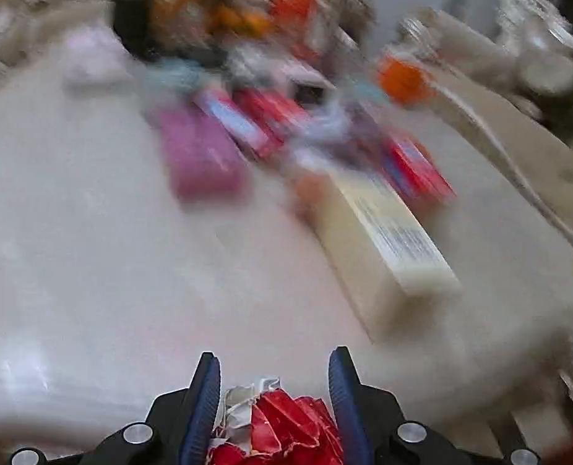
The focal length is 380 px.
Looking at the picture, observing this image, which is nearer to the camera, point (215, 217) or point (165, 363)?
point (165, 363)

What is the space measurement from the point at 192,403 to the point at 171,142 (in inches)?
9.97

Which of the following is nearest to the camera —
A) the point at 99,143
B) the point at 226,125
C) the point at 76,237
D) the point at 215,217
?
the point at 76,237

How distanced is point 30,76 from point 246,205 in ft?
1.533

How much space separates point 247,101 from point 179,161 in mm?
160

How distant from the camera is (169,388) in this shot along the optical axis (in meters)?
0.165

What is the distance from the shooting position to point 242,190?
30.1cm

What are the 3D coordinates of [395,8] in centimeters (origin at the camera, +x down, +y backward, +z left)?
(-179.2, -255.2, -86.3)

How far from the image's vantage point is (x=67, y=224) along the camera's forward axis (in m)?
0.235

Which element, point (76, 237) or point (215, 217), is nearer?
point (76, 237)

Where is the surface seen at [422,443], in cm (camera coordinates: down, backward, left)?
(4.3, -6.7, -2.9)

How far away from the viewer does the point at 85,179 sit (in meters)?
0.280

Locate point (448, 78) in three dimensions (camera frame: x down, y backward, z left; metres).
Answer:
(-0.575, -1.229, -0.590)

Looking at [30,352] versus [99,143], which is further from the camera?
[99,143]

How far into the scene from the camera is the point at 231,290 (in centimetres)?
22.3

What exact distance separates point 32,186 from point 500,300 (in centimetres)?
39.6

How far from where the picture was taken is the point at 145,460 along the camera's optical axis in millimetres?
64

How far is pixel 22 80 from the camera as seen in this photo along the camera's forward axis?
17.61 inches

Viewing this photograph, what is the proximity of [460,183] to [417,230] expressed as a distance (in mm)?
257

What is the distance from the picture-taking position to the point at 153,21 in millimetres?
657

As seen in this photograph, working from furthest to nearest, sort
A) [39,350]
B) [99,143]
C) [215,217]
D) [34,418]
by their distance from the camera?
1. [99,143]
2. [215,217]
3. [39,350]
4. [34,418]

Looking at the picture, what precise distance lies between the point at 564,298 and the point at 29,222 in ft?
1.575

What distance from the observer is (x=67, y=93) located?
0.420 meters
